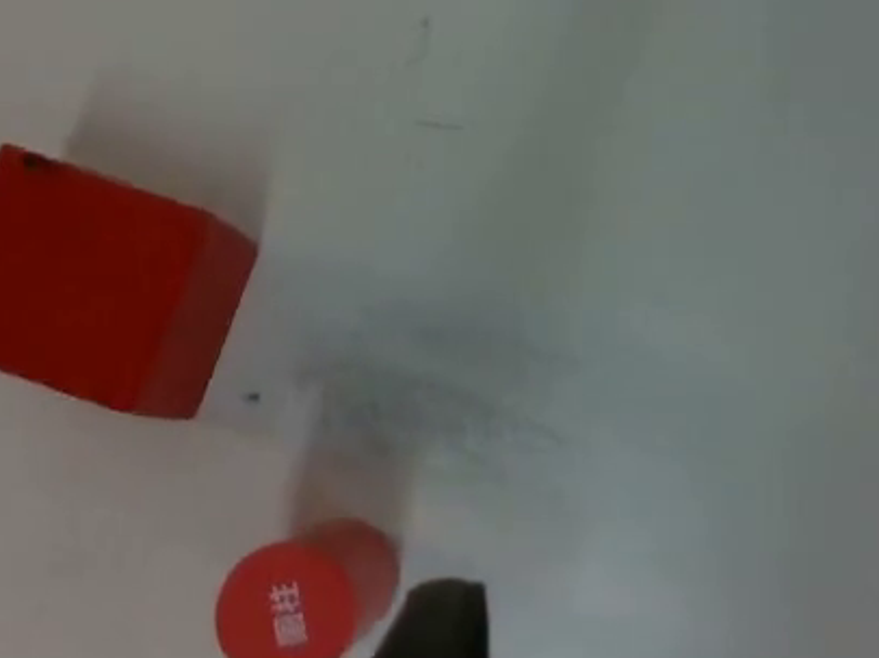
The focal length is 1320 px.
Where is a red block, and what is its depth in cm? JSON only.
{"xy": [94, 286], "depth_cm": 29.0}
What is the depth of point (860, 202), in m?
0.33
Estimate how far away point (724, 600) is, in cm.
32.3
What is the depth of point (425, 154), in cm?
34.0
